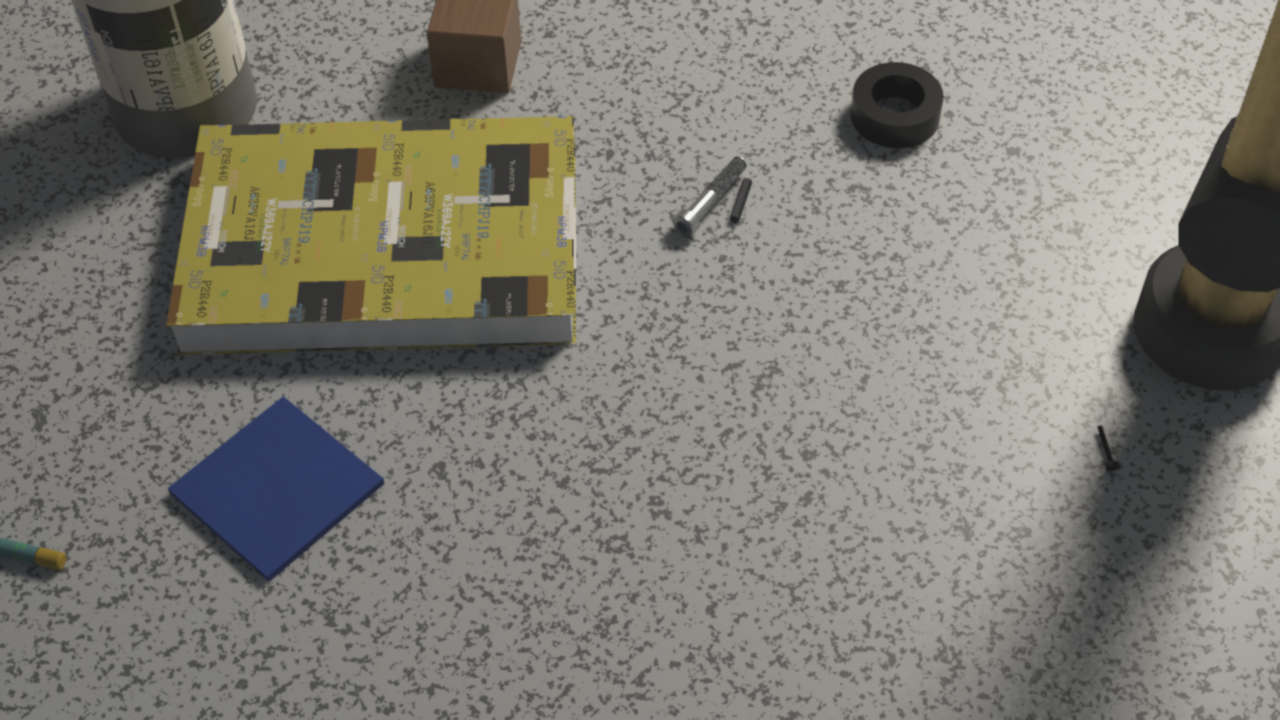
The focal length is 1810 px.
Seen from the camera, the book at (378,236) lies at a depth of 101.0 cm.
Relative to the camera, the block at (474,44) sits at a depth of 108.4 cm.
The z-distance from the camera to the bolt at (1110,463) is 93.7 cm.
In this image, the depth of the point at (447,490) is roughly 94.0 cm.
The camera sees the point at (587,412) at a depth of 96.9 cm.
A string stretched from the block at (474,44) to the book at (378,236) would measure 14.8 cm.
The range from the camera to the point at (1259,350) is 94.6 cm.
